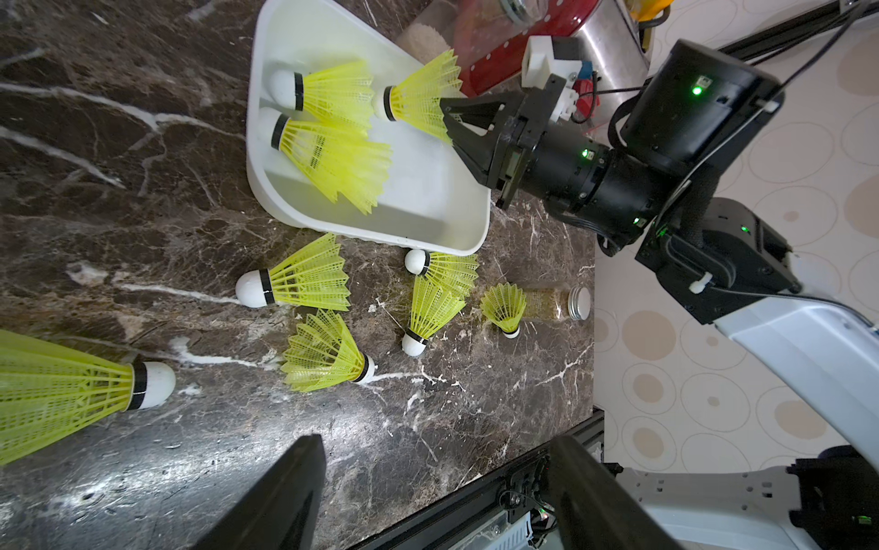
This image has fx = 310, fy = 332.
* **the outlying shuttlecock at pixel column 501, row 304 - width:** 0.062 metres
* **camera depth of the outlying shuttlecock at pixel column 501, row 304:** 0.436 metres
